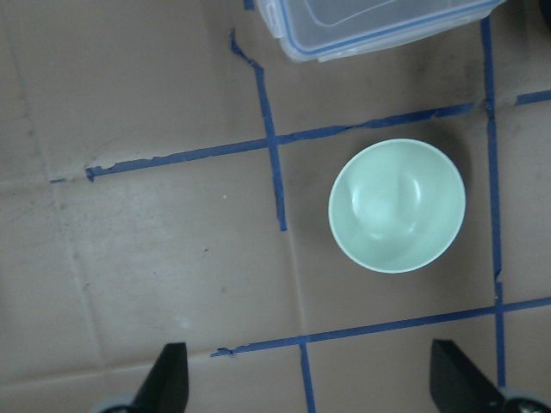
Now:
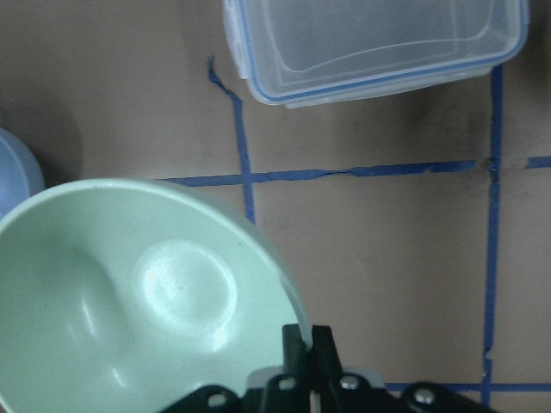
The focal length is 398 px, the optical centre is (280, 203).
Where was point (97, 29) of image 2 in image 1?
[117, 10]
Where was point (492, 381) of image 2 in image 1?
[503, 302]
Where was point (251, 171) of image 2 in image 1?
[276, 134]
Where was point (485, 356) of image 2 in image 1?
[496, 280]
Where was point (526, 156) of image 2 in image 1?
[515, 94]
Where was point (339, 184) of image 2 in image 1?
[357, 137]
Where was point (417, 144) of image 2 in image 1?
[422, 93]
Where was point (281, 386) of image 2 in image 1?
on the gripper
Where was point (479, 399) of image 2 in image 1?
[494, 321]
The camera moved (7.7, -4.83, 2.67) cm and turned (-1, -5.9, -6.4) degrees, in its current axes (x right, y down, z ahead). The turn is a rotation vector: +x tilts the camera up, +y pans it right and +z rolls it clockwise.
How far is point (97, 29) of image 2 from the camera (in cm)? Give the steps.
Same point in image 1: (117, 10)
Lens distortion: small
Without the rotation = (117, 10) rotated by (1, 5.9, 6.4) degrees = (184, -6)
Shift in x = 184 - 97 = 87 px
Pixels from centre = 184 - 280 = -96 px
Depth = (focal length * move right - pixels from centre * move ahead) / shift = (398 * 7.7 - (-96) * 2.67) / 87 = (3064.6 - (-256.32)) / 87 = 3320.92 / 87 = 38.2 cm
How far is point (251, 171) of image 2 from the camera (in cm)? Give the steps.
Same point in image 1: (276, 134)
Lens distortion: small
Without the rotation = (276, 134) rotated by (1, 5.9, 6.4) degrees = (325, 129)
Shift in x = 325 - 251 = 74 px
Pixels from centre = 325 - 280 = 45 px
Depth = (focal length * move right - pixels from centre * move ahead) / shift = (398 * 7.7 - 45 * 2.67) / 74 = (3064.6 - 120.15) / 74 = 2944.45 / 74 = 39.8 cm
